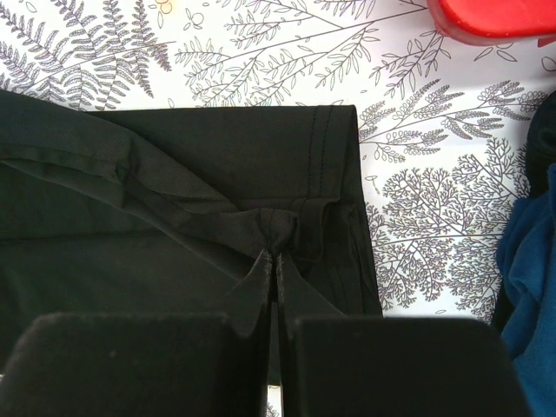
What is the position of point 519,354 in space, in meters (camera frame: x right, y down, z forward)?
(0.121, 0.071, 0.169)

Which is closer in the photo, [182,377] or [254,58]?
[182,377]

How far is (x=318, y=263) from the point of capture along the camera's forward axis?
0.677ft

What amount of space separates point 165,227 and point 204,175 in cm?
4.2

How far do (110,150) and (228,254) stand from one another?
0.320 feet

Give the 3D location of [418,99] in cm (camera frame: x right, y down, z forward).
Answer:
(7.3, -5.9, 17.6)

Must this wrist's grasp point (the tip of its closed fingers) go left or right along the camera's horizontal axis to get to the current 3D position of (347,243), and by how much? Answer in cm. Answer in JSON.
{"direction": "right", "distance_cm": 4.2}

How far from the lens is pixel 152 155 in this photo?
209 millimetres

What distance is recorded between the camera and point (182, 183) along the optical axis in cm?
20.9

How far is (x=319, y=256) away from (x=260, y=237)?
0.04m

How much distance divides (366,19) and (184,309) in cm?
20.8

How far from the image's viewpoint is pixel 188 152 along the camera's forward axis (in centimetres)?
20.9

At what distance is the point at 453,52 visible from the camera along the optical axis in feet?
0.55

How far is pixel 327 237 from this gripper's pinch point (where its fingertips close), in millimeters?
62

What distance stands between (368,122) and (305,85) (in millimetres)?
40

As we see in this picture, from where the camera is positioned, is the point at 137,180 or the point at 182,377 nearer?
the point at 182,377

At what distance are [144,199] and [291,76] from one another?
4.63 inches

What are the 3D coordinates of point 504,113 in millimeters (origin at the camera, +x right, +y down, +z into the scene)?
(114, -50, 170)

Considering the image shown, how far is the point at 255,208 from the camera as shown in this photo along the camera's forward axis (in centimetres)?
20.7

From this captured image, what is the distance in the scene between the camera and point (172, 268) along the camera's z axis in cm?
22.8

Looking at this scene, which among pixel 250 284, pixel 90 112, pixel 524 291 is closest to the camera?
pixel 250 284

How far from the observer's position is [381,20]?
17.1cm

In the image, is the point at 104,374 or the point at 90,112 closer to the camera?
the point at 104,374

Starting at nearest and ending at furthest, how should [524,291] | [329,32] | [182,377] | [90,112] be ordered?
[182,377], [524,291], [329,32], [90,112]

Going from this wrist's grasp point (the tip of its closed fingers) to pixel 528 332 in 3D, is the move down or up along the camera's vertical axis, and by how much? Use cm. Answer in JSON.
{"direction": "down", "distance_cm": 3.8}

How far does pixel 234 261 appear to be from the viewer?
0.705ft

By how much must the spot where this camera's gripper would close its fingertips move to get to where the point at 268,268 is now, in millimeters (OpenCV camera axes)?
(-2, 0, -31)
